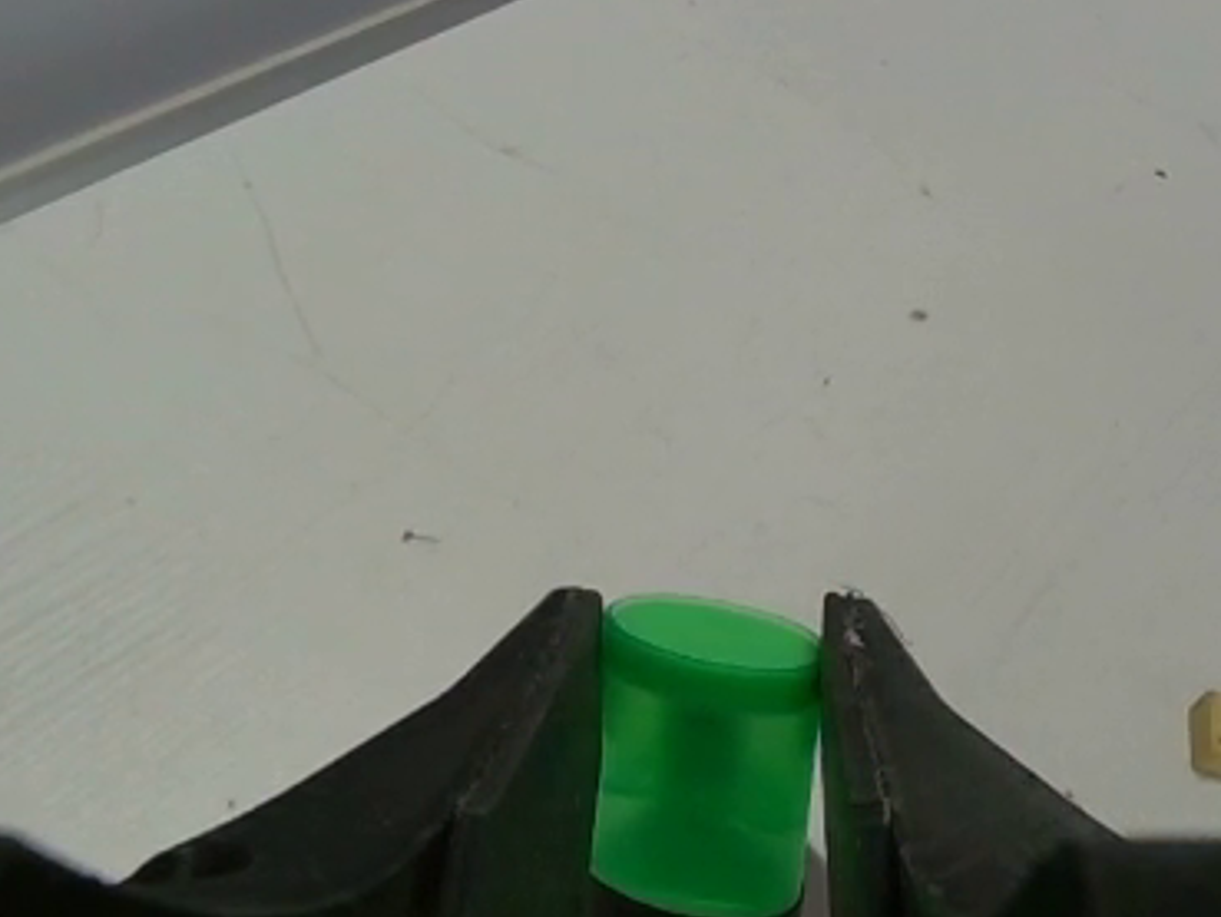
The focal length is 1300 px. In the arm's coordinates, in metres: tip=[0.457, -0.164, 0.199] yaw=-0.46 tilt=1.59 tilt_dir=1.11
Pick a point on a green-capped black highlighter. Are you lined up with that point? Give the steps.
Green-capped black highlighter: at (699, 749)
Spot straight below the gripper: (712, 625)
Offset right in the picture: about -0.002 m
Offset up in the picture: about -0.020 m
Picture right, in the arm's axes = (cos(yaw), sin(yaw)) = (cos(-0.46), sin(-0.46)) = (0.896, -0.444)
Picture up, in the arm's axes = (-sin(yaw), cos(yaw)) = (0.444, 0.896)
Move = offset right * picture right + offset up * picture up = -0.002 * (0.896, -0.444) + (-0.020) * (0.444, 0.896) = (-0.011, -0.017) m
New position = tip + move = (0.457, -0.164) + (-0.011, -0.017) = (0.446, -0.181) m
Length of the move = sqrt((-0.011)^2 + (-0.017)^2) = 0.02025 m
Lined up (within 0.02 m)? 0.02025 >= 0.02, so no
